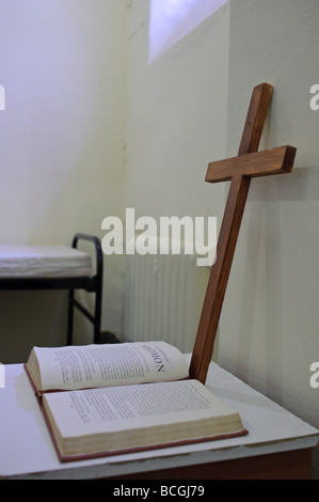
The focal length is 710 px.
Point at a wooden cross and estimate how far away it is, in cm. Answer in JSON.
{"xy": [233, 216], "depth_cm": 93.0}
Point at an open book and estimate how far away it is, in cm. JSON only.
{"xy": [121, 402], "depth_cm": 81.4}
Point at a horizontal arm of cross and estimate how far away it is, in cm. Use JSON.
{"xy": [253, 165], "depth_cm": 91.0}
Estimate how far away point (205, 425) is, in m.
0.781
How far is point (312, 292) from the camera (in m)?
0.866
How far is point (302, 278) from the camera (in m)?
0.881
